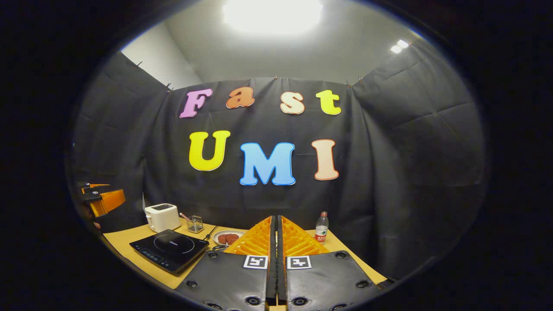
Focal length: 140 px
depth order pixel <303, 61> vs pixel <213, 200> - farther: pixel <303, 61>
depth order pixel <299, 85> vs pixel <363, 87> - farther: pixel <299, 85>
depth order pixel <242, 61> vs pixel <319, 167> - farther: pixel <242, 61>
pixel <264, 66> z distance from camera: 202.2 centimeters
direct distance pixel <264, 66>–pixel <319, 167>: 234.4 centimeters
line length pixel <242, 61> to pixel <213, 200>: 251.7 centimeters
